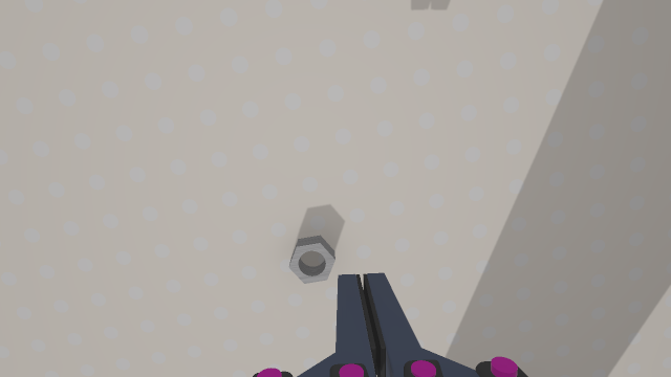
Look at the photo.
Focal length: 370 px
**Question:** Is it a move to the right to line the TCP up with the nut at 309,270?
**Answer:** no

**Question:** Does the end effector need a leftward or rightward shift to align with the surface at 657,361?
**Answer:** Relative to the end effector, the surface at 657,361 falls on the right.

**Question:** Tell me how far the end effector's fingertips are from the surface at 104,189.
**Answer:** The Euclidean distance from the gripper fingertips to the surface at 104,189 is 13.3 cm.

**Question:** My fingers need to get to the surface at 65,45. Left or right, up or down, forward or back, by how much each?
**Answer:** To land the fingertips on the surface at 65,45, translate the gripper 12.2 cm to the left, 8.4 cm up and 6.2 cm forward.

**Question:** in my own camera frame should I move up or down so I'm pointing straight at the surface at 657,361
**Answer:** In the wrist camera image, pointing straight at the surface at 657,361 requires the gripper to move down.

